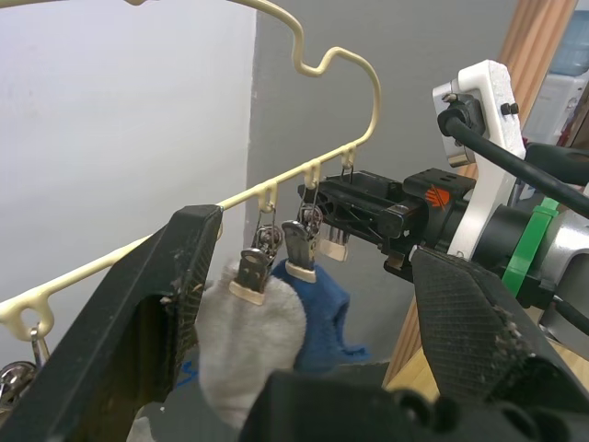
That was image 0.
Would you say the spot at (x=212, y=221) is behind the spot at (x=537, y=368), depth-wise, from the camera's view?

Yes

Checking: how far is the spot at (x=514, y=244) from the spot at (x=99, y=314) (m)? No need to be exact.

Best guess: 0.16 m.

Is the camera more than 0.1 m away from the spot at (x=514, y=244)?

Yes

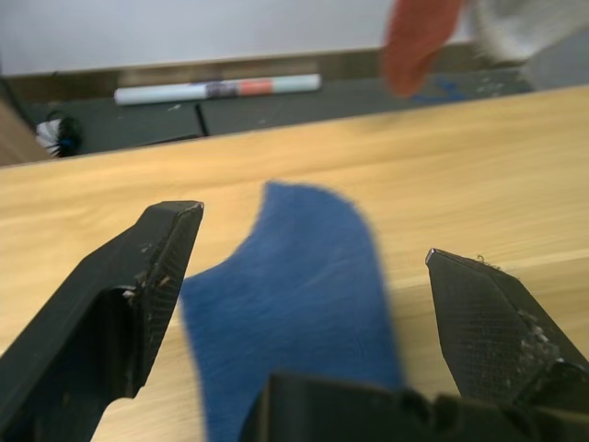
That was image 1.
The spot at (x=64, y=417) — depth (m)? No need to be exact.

Looks like 0.06 m.

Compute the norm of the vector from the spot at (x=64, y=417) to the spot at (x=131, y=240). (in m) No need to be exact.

Somewhere around 0.03 m.

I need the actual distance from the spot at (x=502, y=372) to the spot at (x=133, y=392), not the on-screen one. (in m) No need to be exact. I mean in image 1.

Roughly 0.07 m in a straight line.

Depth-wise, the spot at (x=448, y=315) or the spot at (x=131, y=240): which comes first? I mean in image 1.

Should be the spot at (x=131, y=240).

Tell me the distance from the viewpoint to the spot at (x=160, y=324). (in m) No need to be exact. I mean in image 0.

Around 0.07 m.

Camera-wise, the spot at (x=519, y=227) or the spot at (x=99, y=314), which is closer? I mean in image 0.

Should be the spot at (x=99, y=314).

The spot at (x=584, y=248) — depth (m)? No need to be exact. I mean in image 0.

Somewhere near 0.14 m.

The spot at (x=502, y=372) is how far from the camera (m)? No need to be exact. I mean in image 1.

0.07 m.

